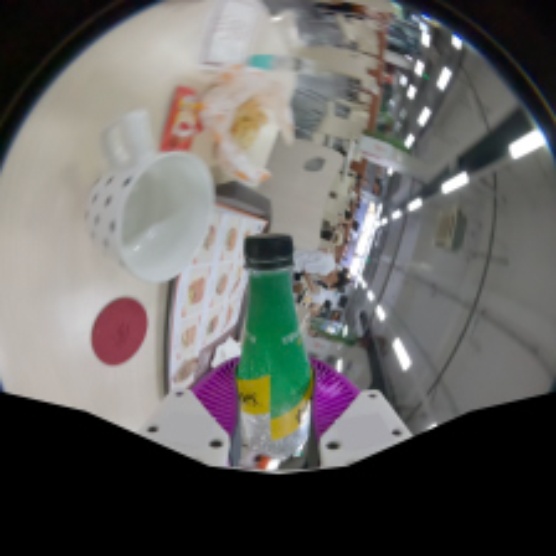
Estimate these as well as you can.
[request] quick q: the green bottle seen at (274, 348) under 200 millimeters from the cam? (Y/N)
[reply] Y.
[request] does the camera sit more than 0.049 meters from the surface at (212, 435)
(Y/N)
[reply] Y.
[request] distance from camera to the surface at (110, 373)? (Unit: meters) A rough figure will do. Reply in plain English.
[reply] The camera sees the surface at (110, 373) at a depth of 0.18 meters.
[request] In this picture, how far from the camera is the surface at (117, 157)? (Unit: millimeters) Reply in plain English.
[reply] Measured from the camera, the surface at (117, 157) is 114 millimeters away.
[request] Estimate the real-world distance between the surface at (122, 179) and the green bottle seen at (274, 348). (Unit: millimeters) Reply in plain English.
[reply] Measured in 3D, the distance from the surface at (122, 179) to the green bottle seen at (274, 348) is 133 millimeters.
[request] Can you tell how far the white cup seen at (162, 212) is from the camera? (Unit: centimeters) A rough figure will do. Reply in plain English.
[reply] Along the camera's viewing axis, the white cup seen at (162, 212) is 16 centimeters out.
